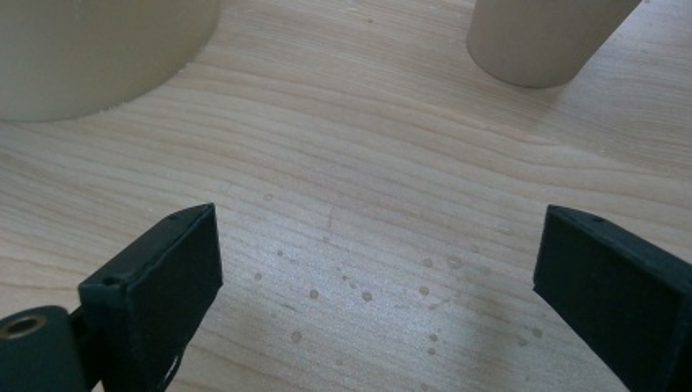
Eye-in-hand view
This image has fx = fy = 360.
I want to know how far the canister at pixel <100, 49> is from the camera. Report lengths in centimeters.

13.4cm.

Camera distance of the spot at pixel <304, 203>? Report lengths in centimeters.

13.1cm.

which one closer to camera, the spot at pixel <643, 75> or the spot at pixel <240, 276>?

The spot at pixel <240, 276>.

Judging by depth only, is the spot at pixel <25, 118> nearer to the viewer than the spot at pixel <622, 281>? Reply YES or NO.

NO.

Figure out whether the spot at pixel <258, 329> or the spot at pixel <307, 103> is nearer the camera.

The spot at pixel <258, 329>.

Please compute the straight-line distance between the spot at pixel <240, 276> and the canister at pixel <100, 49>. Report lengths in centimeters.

10.2cm.

